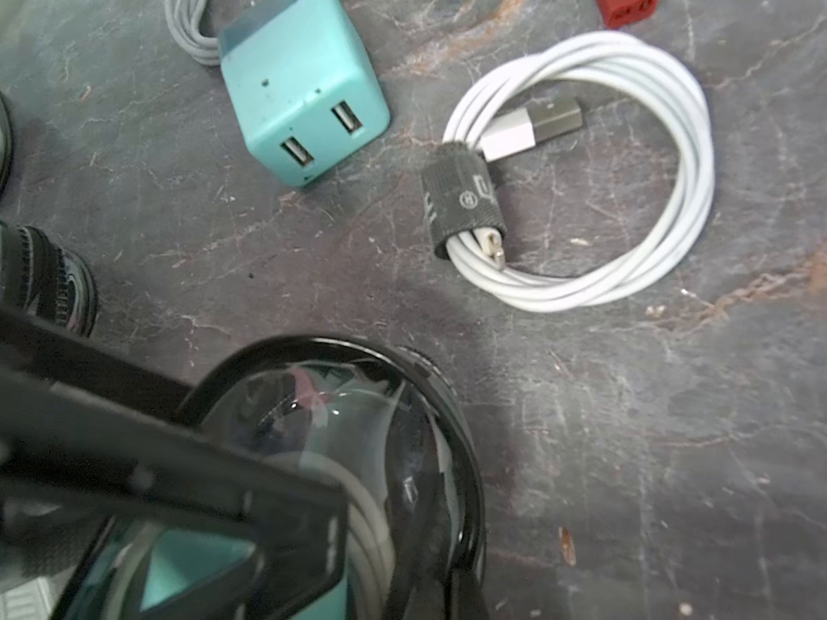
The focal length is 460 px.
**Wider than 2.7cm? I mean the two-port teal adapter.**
yep

